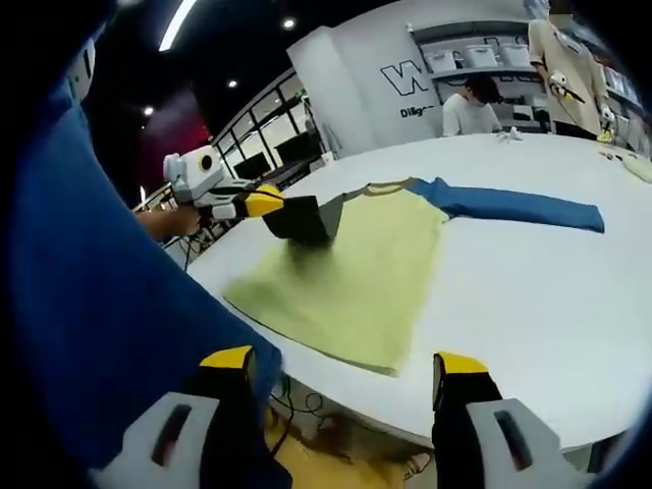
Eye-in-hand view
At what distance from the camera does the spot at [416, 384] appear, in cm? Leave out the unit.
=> 14
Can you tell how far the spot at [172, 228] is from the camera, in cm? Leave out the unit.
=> 28
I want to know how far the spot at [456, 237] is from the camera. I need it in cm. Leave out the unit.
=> 27
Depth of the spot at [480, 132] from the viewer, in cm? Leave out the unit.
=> 111
